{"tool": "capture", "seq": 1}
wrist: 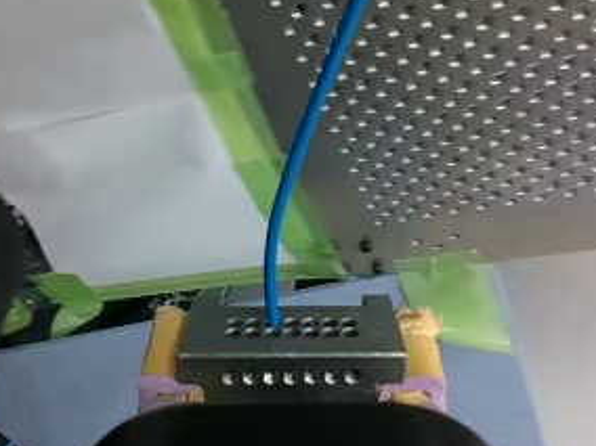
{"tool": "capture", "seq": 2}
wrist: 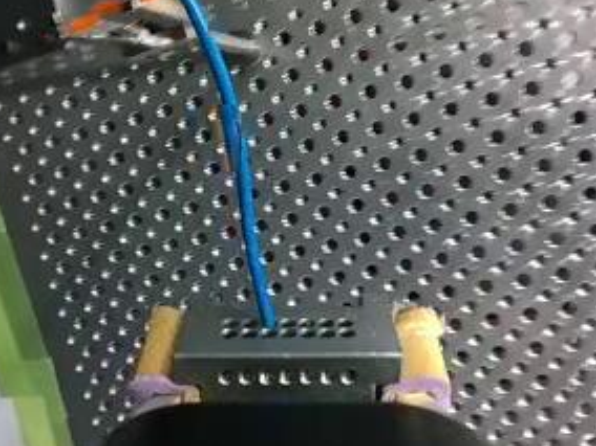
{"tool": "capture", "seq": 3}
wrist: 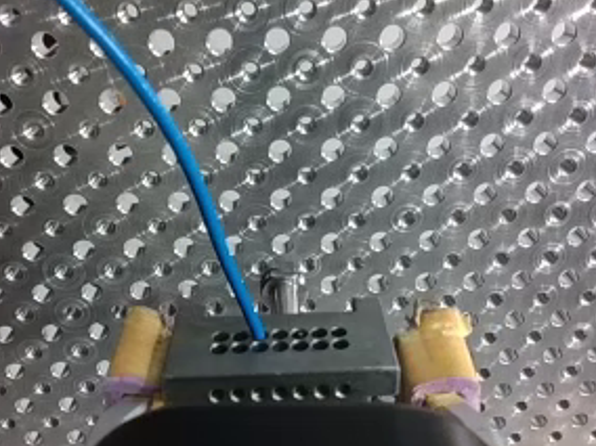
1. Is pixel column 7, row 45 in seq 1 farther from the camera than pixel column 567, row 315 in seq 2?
yes
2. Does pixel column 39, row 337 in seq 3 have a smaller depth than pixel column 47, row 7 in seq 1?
yes
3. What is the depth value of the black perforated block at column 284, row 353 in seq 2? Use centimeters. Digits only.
10.9
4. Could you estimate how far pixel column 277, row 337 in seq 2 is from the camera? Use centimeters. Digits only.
11.3
